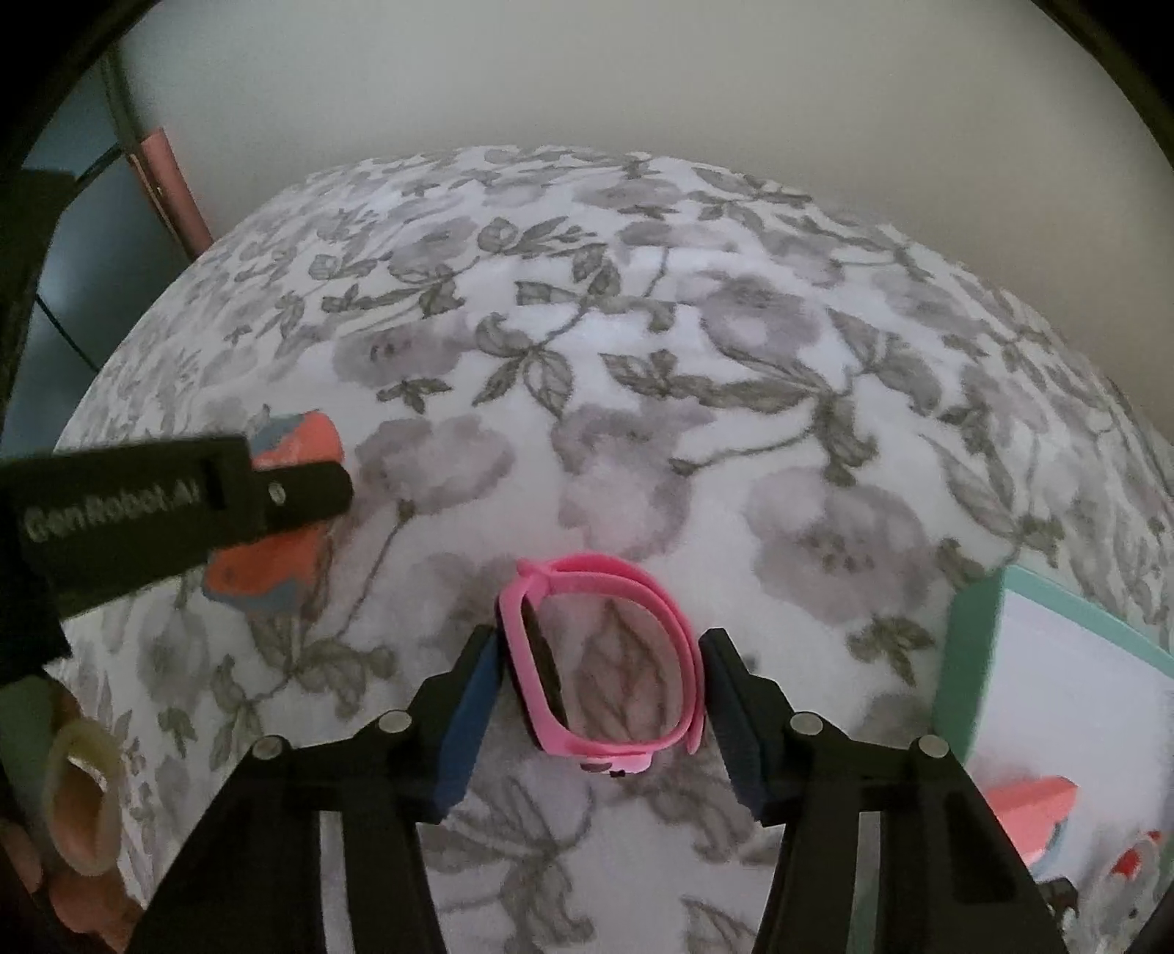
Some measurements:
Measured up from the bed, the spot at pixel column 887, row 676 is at 0 centimeters.
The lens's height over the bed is 14 centimeters.
